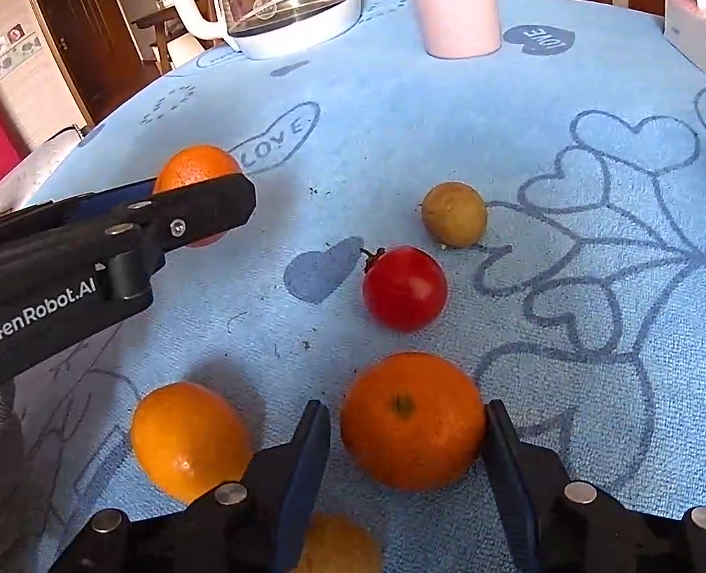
Operator: Range to pixel (x=448, y=94)? Roughly is fine.
Robot: Approximately 25 cm.
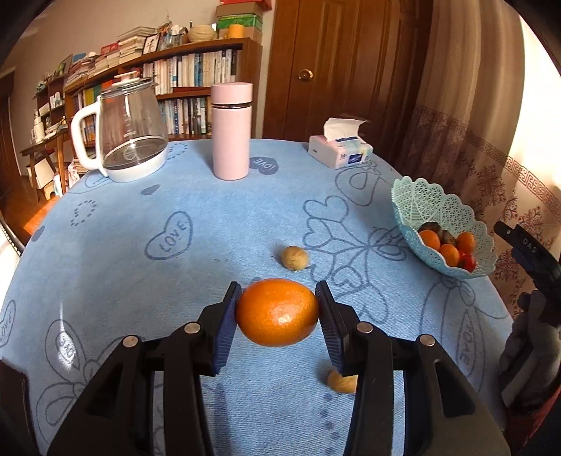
Operator: Range to pixel (x=337, y=285)? Roughly is fine.
Robot: Approximately 22 cm.
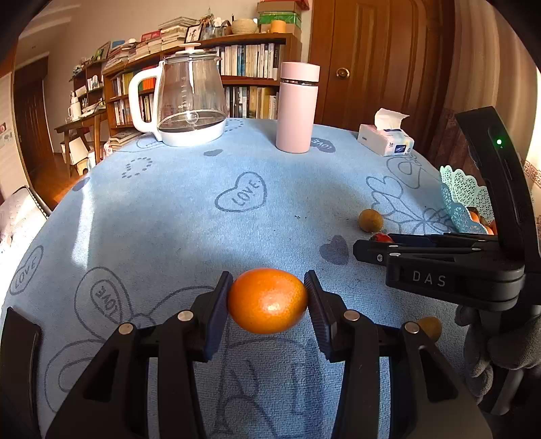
Operator: Range to pixel (x=141, y=140)? Roughly is fine.
Robot: Approximately 36 cm.
